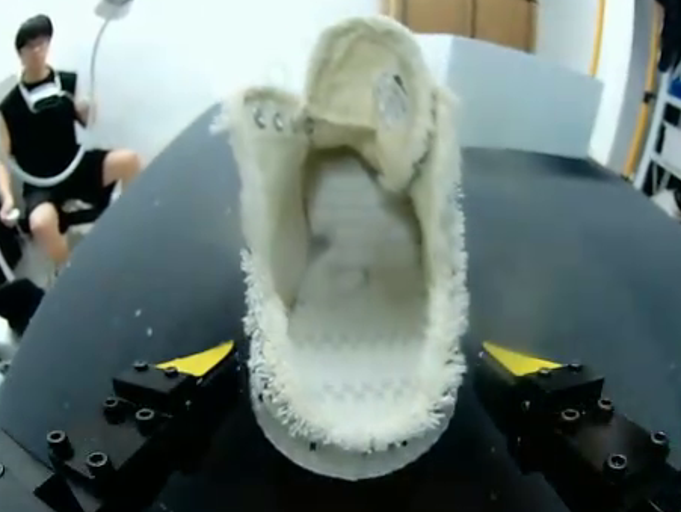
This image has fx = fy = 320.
Q: Which is further off, the shoe at (354,259) or the surface at (400,367)?
A: The shoe at (354,259)
Q: The surface at (601,290) vs the surface at (400,62): how much deeper into the scene is the first?
A: 3.4 cm
Q: What's the distance from my viewpoint to the surface at (171,209)?
A: 23.8 cm
Q: Identify whichever of the surface at (505,191) and the surface at (171,92) lies farther from the camera.
A: The surface at (171,92)
Q: What's the range from the camera to the surface at (570,20)?
A: 112.2 cm
